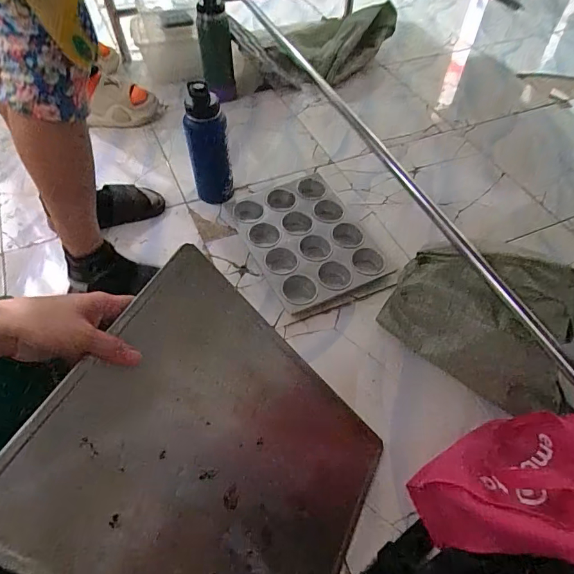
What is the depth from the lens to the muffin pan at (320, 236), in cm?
89.3
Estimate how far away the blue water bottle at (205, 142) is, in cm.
87.4
